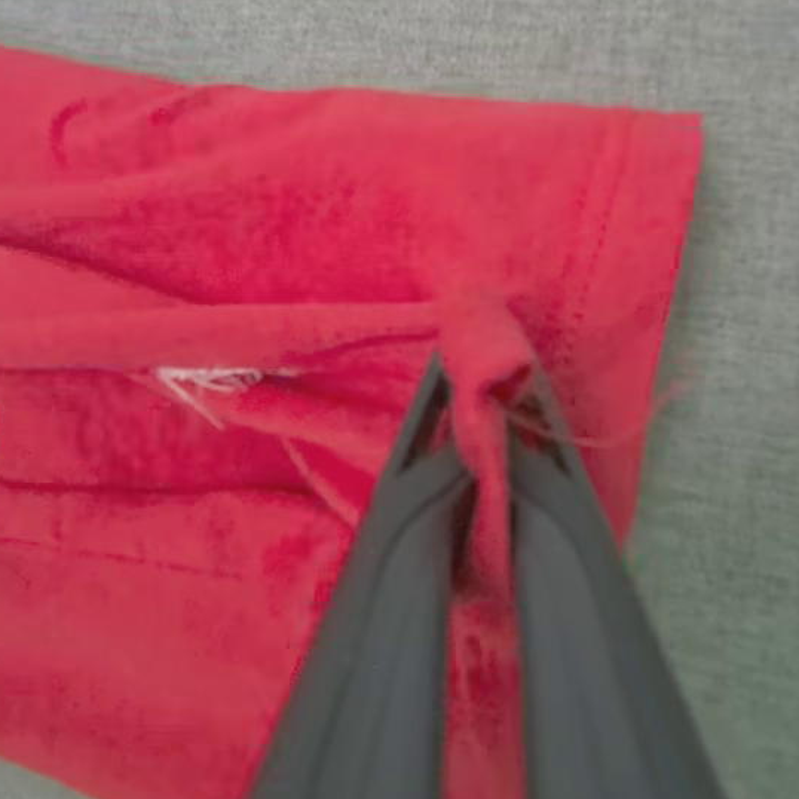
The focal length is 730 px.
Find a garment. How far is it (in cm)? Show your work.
Pixel: (54, 281)
Edge pixels: (40, 769), (114, 74)
Size in the image = √((114 − 40)² + (769 − 74)²) = 699 px
Real size ≈ 15.1 cm
Distance = focal length × real size ÷ size in the image = 730 × 15.1 ÷ 699 = 15.8 cm
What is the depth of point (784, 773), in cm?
11.6
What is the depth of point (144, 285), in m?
0.16
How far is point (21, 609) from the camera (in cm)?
14.3
